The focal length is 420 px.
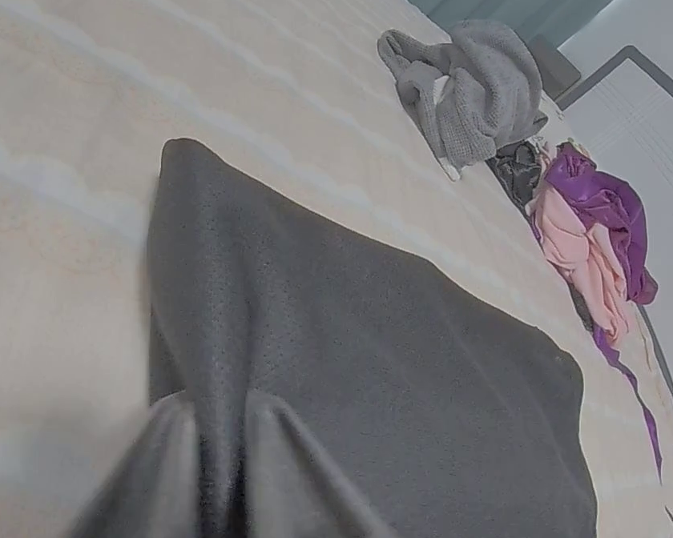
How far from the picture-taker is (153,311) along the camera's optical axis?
4.49 inches

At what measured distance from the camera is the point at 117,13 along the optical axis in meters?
0.158

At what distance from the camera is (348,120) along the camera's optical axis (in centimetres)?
27.6

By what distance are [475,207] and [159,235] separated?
0.324m

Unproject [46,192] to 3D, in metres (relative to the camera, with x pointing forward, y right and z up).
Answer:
(0.103, -0.086, 0.021)

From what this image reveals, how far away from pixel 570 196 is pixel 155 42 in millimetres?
517

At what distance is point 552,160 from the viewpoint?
1.797 feet

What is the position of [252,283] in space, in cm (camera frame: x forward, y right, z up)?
(13.0, -2.6, -0.5)

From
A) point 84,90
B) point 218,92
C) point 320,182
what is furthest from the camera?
point 320,182

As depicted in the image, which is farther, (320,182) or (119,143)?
(320,182)

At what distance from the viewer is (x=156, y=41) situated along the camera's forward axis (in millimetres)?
170

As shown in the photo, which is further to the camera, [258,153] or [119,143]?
[258,153]

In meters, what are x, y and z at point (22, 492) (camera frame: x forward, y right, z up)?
(0.072, -0.065, -0.054)

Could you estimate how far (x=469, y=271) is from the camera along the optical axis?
0.300 m

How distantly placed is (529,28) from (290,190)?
179.3 centimetres

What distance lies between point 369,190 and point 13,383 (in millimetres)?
209

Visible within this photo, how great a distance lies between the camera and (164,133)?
0.149 meters

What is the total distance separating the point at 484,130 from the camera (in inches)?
14.30

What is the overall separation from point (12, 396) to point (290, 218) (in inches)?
4.35

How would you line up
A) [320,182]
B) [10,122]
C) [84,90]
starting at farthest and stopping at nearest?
[320,182]
[84,90]
[10,122]

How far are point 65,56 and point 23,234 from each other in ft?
0.278

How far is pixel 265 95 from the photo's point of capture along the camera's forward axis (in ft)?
0.709

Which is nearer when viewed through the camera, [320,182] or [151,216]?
[151,216]
